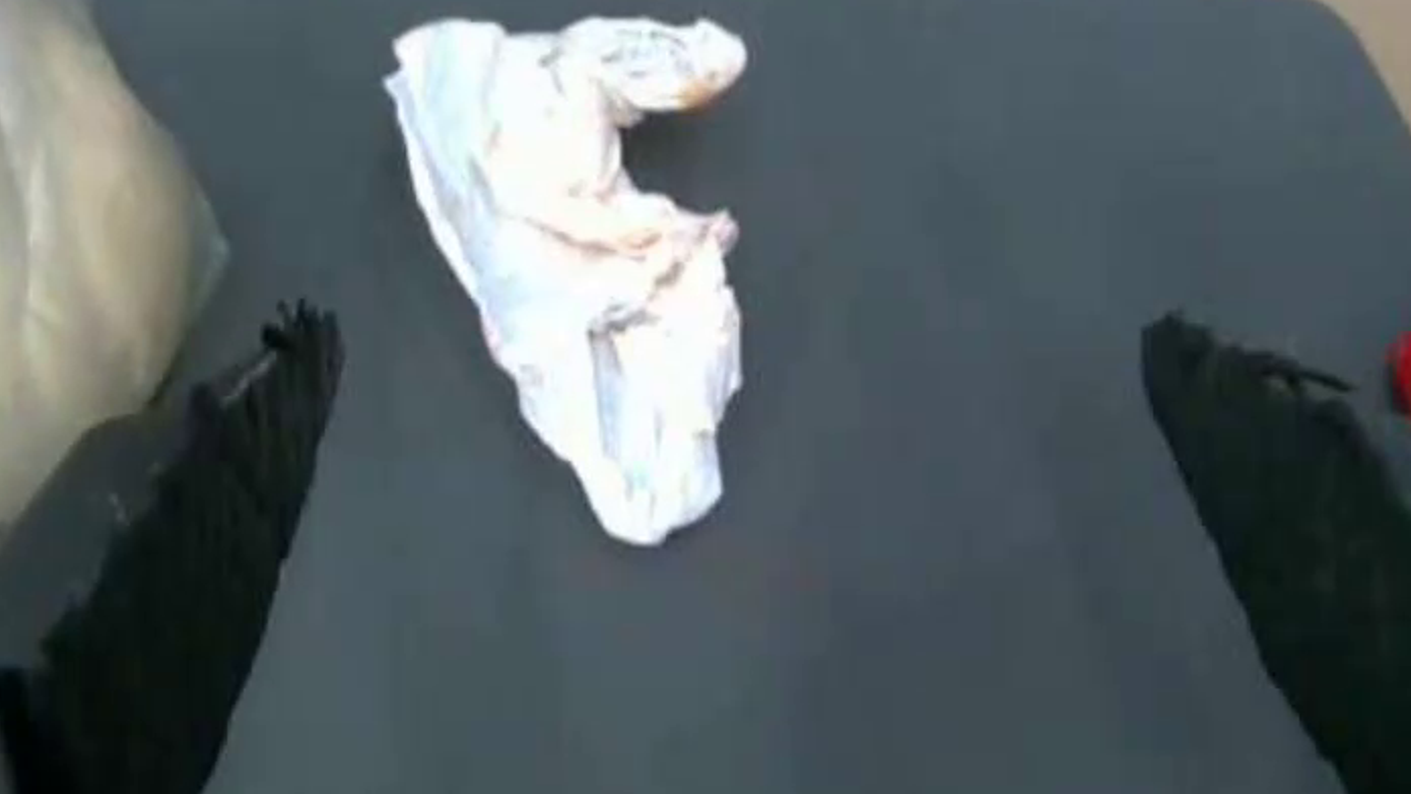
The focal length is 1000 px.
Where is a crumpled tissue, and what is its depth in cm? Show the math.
Pixel: (597, 256)
Edge pixels: (560, 458), (566, 26)
Size in pixels = √((566 - 560)² + (458 - 26)²) = 432 px
True size ≈ 8.0 cm
Depth = focal length × true size / size in pixels = 1000 × 8.0 / 432 = 18.5 cm
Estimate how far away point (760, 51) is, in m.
0.247
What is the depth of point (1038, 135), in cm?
25.0
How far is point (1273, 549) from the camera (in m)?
0.099
